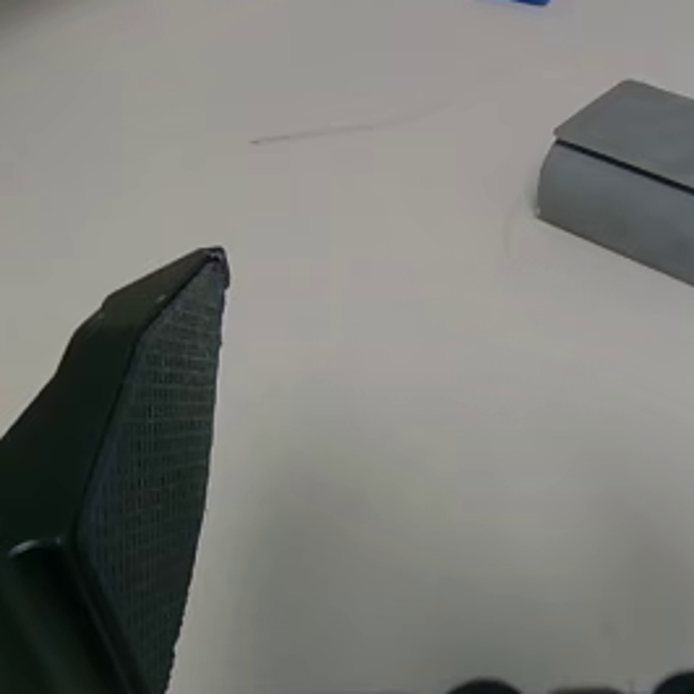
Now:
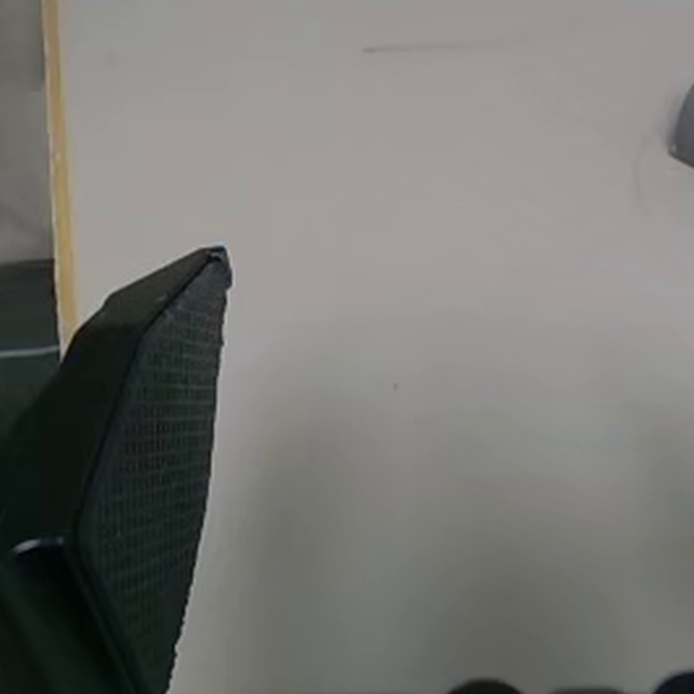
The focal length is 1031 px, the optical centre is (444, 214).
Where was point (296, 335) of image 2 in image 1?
hidden
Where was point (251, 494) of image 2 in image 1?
hidden
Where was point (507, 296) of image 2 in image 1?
[393, 363]
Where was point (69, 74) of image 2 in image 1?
out of view
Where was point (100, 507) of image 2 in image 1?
on the gripper
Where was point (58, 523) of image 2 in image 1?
on the gripper
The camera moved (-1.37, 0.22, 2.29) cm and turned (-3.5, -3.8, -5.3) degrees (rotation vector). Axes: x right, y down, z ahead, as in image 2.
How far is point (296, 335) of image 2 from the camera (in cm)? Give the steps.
Same point in image 1: hidden, so can't triangulate
Estimated depth ≈ 24.3 cm
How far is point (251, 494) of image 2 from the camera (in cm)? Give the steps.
Same point in image 1: hidden, so can't triangulate
Estimated depth ≈ 21.1 cm
